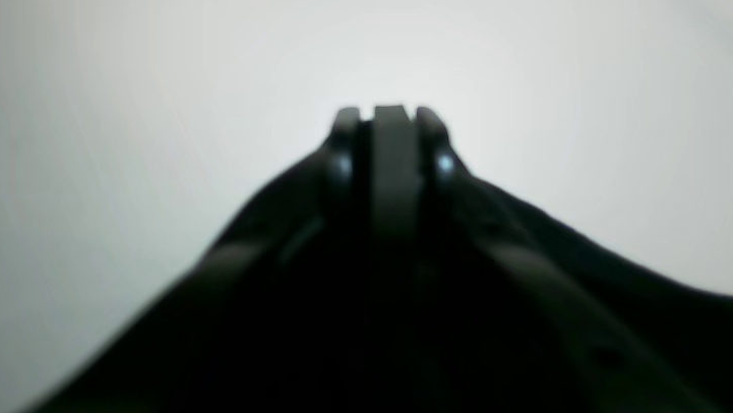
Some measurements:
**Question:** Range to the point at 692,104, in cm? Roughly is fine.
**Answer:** 25 centimetres

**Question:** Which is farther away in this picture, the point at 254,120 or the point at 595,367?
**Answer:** the point at 254,120

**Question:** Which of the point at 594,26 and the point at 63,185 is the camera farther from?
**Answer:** the point at 594,26

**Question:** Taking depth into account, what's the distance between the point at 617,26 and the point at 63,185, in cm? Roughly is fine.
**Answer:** 26 centimetres

